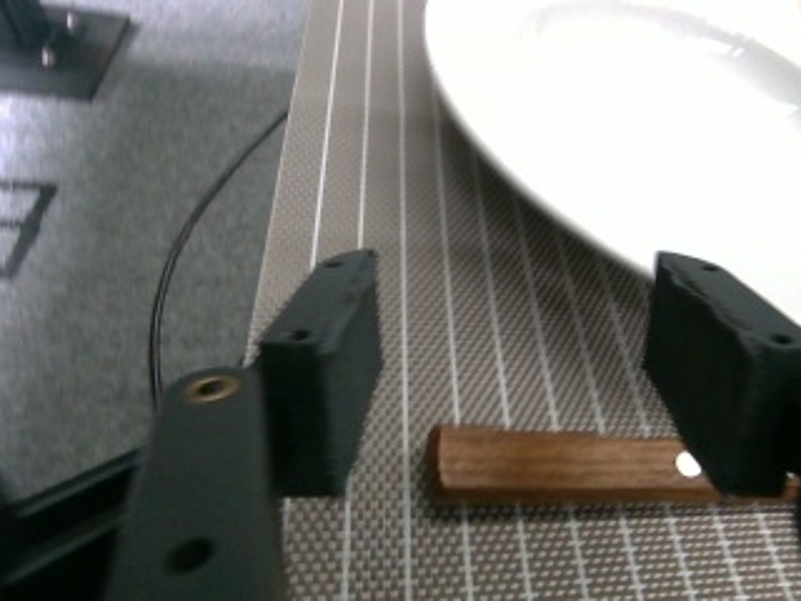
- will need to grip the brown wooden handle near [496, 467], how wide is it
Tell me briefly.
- Best guess: 15 mm.
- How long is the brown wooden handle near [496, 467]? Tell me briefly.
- Looks like 58 mm.
